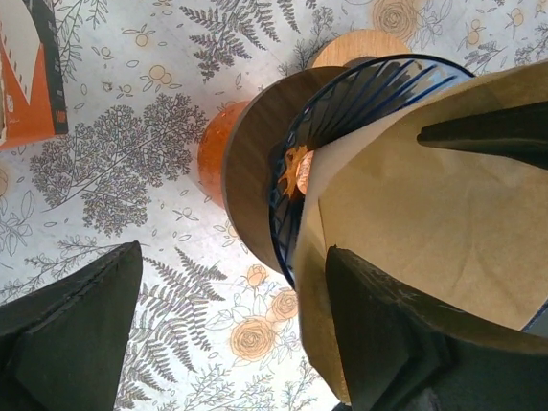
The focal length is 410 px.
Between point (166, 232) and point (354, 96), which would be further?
point (166, 232)

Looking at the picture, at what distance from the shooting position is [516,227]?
152mm

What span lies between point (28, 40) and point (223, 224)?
0.183 meters

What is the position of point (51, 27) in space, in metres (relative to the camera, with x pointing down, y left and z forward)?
(-0.112, 0.140, 0.246)

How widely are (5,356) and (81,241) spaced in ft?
0.842

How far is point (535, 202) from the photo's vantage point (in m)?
0.148

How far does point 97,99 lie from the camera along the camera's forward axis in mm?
283

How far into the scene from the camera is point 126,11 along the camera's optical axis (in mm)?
280

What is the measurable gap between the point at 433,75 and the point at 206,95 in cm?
19.8

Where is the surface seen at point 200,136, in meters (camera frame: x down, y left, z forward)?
(-0.052, 0.056, 0.310)

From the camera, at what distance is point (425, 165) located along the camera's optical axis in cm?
16.1

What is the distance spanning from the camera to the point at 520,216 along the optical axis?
0.151m

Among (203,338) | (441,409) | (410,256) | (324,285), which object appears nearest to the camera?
(441,409)

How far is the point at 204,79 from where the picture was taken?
0.304 metres

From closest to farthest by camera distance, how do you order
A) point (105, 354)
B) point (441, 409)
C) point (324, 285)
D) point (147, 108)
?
point (441, 409) < point (105, 354) < point (324, 285) < point (147, 108)

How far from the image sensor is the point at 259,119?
0.178 metres

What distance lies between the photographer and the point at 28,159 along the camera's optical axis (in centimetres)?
27.6

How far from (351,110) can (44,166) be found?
23.1 centimetres

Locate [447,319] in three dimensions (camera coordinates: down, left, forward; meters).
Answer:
(0.023, -0.034, 0.084)

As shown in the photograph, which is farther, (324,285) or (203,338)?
(203,338)

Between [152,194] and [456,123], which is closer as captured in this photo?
[456,123]

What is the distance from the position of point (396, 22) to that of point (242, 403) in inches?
13.76

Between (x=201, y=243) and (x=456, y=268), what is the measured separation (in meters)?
0.210
